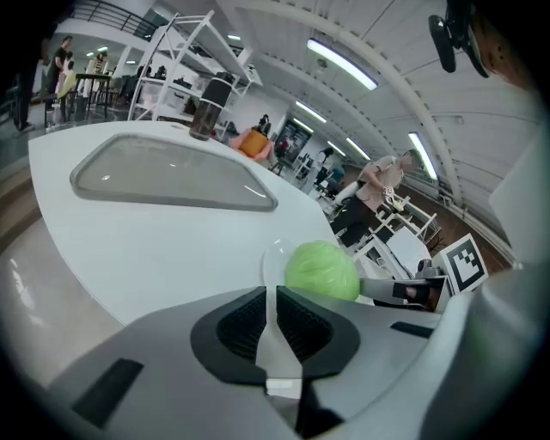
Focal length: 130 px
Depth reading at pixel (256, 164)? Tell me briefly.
Looks like 53 cm.

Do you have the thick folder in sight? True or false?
false

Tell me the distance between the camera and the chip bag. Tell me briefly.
This photo doesn't show any chip bag.

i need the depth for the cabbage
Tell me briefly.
Depth: 12 cm.

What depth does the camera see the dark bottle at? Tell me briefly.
Around 33 cm.

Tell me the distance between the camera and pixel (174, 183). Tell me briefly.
17 cm.

